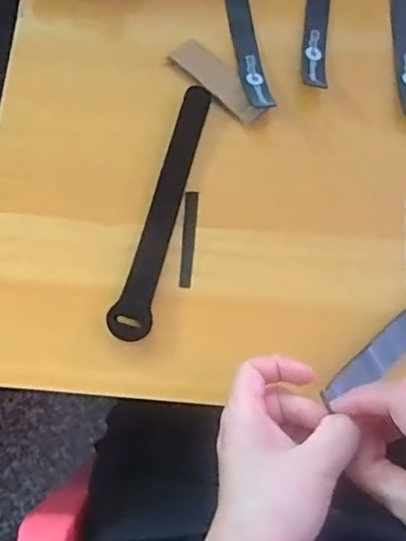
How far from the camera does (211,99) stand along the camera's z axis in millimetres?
449

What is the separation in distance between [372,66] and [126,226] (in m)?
0.244

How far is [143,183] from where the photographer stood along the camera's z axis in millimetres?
431

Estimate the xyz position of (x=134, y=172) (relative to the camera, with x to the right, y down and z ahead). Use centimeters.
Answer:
(-5.2, -7.5, 43.6)

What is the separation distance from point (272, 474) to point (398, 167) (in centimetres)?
25.8

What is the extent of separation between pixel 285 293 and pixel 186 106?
16.4 cm

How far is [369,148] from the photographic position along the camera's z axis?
1.476 ft

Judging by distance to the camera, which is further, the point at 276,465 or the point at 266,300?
the point at 266,300

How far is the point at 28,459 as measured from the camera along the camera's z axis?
86.1 centimetres

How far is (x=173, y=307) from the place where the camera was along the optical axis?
40.9cm

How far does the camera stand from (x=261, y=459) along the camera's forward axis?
30.7 centimetres

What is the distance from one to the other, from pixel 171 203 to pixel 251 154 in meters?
0.073

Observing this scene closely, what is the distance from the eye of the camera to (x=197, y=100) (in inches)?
17.59

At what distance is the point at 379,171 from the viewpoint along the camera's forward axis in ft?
1.465

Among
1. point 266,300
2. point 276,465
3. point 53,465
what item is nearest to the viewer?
point 276,465

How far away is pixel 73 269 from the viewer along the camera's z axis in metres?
0.406

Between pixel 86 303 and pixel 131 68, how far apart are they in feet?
0.668

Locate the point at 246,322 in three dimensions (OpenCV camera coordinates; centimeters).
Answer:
(2.9, 3.4, 40.2)

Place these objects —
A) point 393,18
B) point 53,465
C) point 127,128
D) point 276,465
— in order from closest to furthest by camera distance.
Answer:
point 276,465 < point 127,128 < point 393,18 < point 53,465

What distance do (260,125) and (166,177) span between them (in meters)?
0.086

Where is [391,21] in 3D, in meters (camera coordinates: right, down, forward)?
(0.161, -0.214, 0.493)

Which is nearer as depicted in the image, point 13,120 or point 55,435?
point 13,120

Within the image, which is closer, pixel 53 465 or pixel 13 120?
pixel 13 120
